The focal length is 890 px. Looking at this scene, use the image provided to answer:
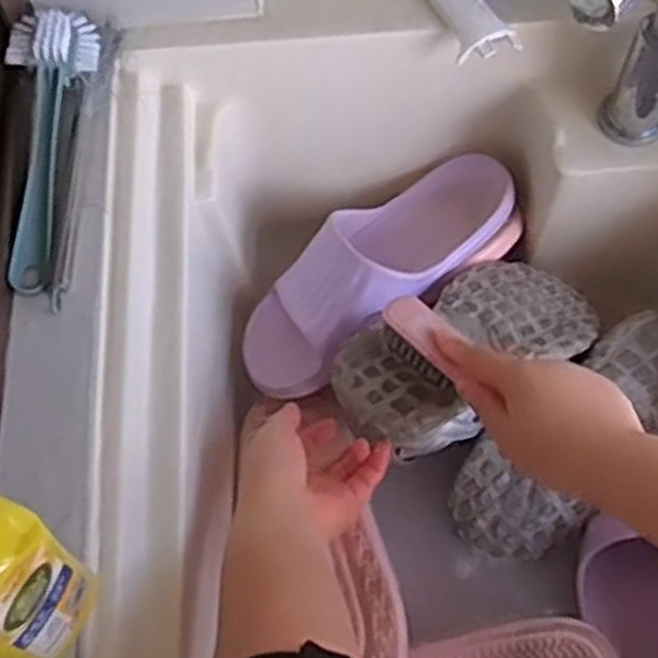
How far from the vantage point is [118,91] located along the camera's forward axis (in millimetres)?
641

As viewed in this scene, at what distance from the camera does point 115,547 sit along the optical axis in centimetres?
52.1

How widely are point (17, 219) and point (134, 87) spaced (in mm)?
141

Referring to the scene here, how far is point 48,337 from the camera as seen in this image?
560 mm

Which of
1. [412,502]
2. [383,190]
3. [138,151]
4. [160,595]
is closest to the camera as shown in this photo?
[160,595]

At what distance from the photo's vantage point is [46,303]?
56.8 centimetres

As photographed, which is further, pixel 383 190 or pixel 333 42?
pixel 383 190

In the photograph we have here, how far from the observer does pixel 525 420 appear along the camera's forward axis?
1.739ft

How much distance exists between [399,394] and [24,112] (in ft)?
1.034

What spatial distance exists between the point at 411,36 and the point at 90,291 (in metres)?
0.300

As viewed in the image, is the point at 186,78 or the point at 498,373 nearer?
the point at 498,373

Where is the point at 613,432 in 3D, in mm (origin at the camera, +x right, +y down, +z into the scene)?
(161, 58, 500)

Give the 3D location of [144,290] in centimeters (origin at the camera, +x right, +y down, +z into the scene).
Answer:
(-12.1, -2.6, 59.3)

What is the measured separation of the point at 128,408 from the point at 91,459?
4.0 centimetres

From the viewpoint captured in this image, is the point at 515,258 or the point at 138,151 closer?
the point at 138,151

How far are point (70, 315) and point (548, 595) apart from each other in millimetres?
411

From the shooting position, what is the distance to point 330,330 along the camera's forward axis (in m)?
0.695

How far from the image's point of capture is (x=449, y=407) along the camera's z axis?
61.9 centimetres

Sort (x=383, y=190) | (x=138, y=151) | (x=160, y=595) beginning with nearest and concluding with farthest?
(x=160, y=595) < (x=138, y=151) < (x=383, y=190)

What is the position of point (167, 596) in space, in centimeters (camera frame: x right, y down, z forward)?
(-9.2, 15.2, 52.5)

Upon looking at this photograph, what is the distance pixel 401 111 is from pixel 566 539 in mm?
363

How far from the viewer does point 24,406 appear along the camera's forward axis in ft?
1.760

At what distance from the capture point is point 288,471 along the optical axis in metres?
0.569
